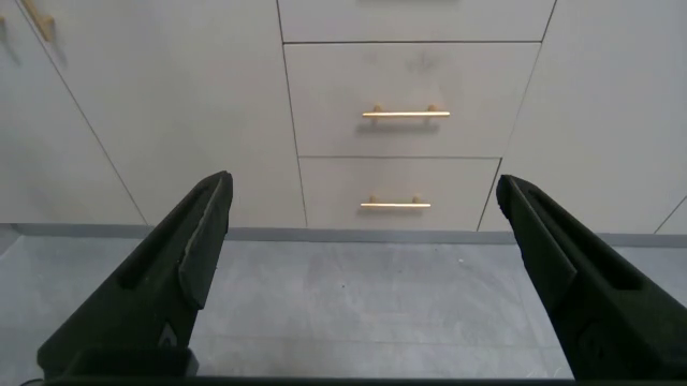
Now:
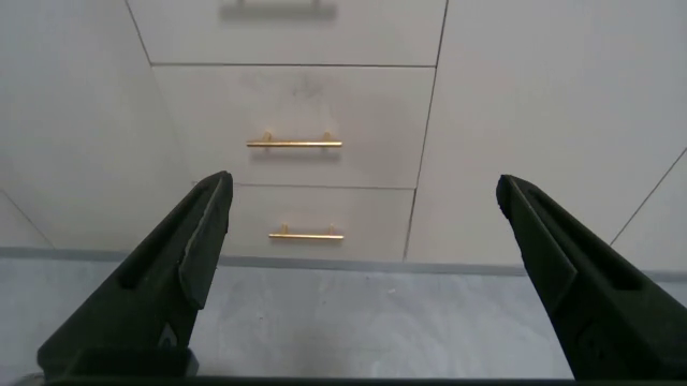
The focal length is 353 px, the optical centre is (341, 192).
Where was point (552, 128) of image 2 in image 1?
[634, 97]
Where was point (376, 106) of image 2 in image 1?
[481, 79]
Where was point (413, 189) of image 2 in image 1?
[499, 158]
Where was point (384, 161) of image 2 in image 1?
[478, 131]
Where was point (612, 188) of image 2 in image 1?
[680, 154]
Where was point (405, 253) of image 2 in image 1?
[479, 223]
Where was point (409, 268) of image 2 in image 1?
[477, 239]
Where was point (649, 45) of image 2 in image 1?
out of view
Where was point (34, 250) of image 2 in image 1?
[125, 227]
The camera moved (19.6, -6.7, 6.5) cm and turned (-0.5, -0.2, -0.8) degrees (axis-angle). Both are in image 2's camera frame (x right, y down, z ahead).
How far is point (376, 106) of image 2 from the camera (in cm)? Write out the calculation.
Same point in image 1: (481, 79)
Lens distortion: small
Without the rotation = (481, 79) rotated by (0.5, 0.2, 0.8) degrees = (484, 77)
Disparity in x = 484 − 376 = 108 px
Pixels from centre = 484 − 341 = 143 px
Depth = (focal length × move right − pixels from centre × move ahead) / disparity = (353 × 19.6 − 143 × 6.5) / 108 = (6918.8 − 929.5) / 108 = 5989.3 / 108 = 55.5 cm
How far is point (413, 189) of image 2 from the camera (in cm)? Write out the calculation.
Same point in image 1: (499, 158)
Lens distortion: small
Without the rotation = (499, 158) rotated by (0.5, 0.2, 0.8) degrees = (501, 157)
Disparity in x = 501 − 413 = 88 px
Pixels from centre = 501 − 341 = 160 px
Depth = (focal length × move right − pixels from centre × move ahead) / disparity = (353 × 19.6 − 160 × 6.5) / 88 = (6918.8 − 1040) / 88 = 5878.8 / 88 = 66.8 cm
